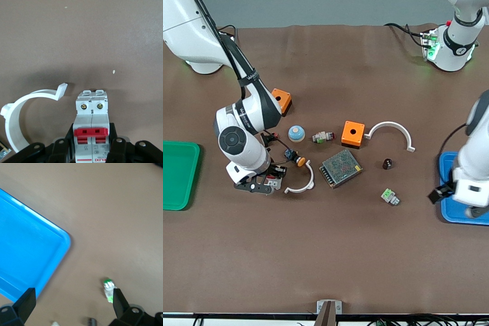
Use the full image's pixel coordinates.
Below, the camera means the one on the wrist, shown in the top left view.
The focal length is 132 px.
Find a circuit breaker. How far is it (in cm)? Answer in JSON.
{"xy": [91, 129], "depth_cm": 12.7}
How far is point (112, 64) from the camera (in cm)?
18.1
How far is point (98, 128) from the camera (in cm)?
12.7
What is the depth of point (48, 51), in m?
0.185
